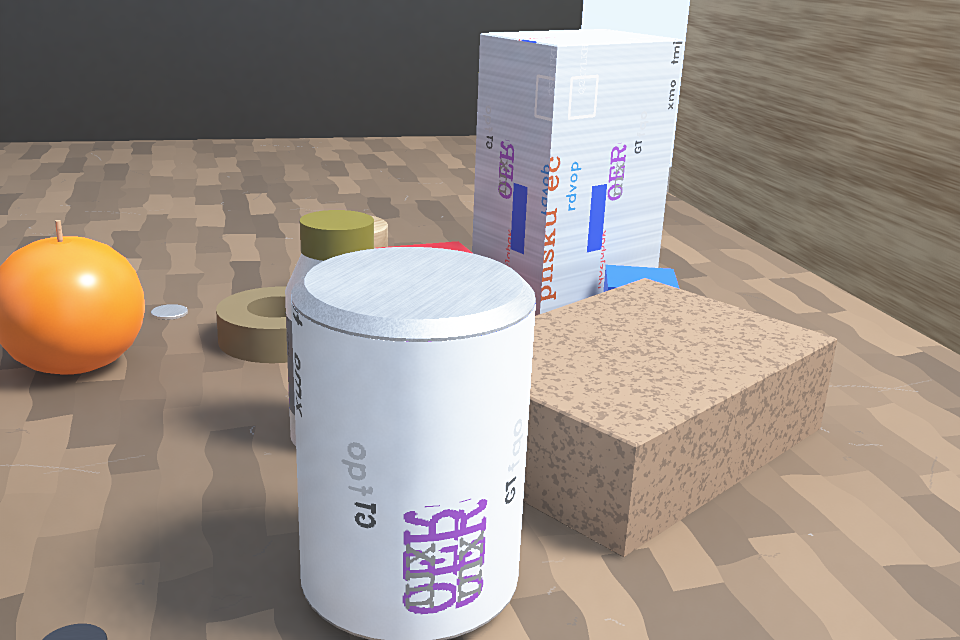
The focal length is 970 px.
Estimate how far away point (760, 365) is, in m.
0.40
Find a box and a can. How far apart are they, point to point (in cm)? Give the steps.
Box: at (661, 406), depth ≈ 36.4 cm
Can: at (411, 438), depth ≈ 27.4 cm
Difference in the image plane ≈ 8.7 cm
Depth difference = 36.4 − 27.4 = 9.0 cm
Straight-line distance = √(difference in the image plane² + depth difference²) = √(8.7² + 9.0²) = 12.5 cm
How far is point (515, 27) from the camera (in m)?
1.06
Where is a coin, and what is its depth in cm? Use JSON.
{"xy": [169, 312], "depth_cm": 55.3}
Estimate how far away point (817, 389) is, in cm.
43.6
